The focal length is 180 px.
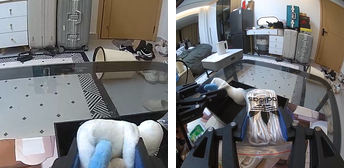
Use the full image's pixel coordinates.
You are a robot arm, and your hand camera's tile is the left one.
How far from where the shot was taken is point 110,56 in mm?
1213

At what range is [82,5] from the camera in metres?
1.675

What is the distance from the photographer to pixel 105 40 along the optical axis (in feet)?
7.796

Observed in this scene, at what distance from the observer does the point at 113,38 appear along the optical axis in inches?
97.10

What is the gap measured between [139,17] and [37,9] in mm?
1467

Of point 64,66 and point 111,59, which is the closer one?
point 64,66

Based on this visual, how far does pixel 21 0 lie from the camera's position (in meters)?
1.576

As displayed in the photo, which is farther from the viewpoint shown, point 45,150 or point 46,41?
point 46,41

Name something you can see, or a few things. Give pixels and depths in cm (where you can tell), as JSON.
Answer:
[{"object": "printed mat", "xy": [14, 159], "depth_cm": 22.2}, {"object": "white plush toy", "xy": [109, 144], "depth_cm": 10.2}, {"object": "glass table", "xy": [16, 100]}]

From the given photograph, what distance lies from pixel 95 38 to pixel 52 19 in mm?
852

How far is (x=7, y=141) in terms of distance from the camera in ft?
0.815

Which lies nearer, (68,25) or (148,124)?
(148,124)

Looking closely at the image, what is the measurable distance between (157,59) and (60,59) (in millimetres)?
1023

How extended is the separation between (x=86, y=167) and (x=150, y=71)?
0.514m

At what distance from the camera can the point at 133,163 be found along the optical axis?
100mm

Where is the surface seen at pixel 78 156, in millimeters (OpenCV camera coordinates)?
(-4, 40, 94)

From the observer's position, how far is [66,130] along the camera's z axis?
0.597 feet

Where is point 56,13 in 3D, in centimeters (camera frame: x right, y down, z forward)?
(-29.7, -71.3, 170.2)
